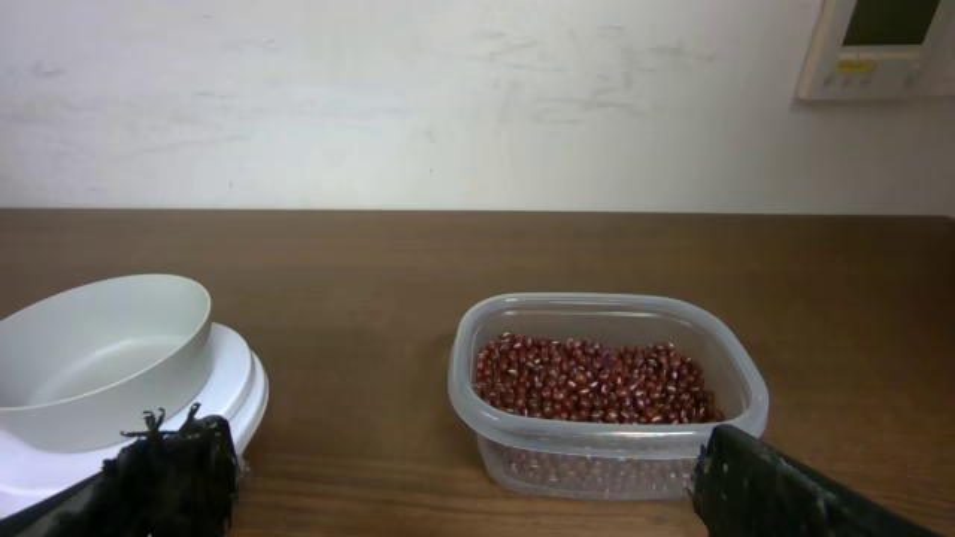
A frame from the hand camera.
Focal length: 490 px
How far forward of the tool tip is the white bowl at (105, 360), along the tool axis?
[1] 33.4 centimetres [2] 18.5 centimetres
=> 2
Before grasping the white bowl, does the gripper need to go left?
[1] Yes [2] No
=> 1
